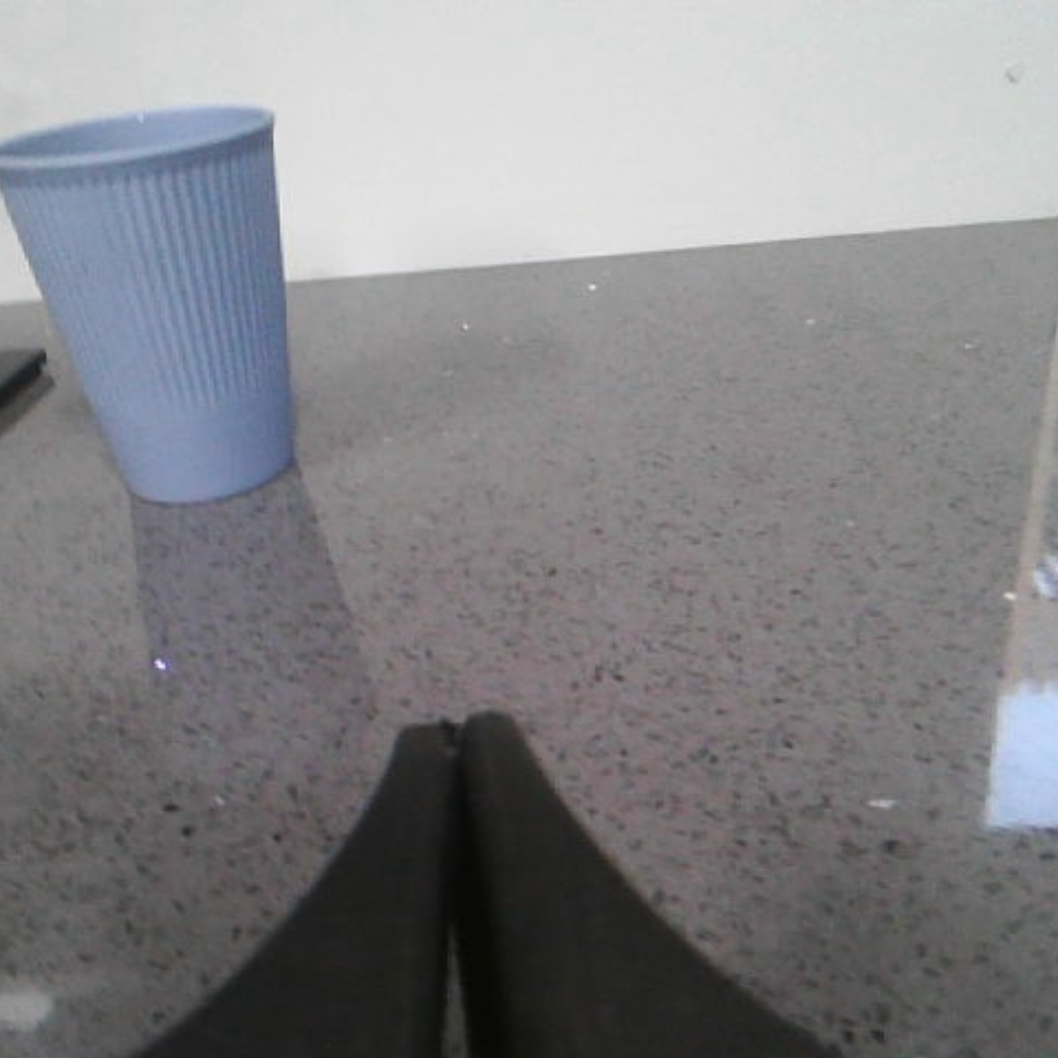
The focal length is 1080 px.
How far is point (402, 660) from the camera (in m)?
0.253
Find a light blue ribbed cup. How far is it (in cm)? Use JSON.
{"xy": [157, 298], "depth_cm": 29.7}
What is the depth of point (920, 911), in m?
0.177
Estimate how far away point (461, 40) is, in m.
0.501
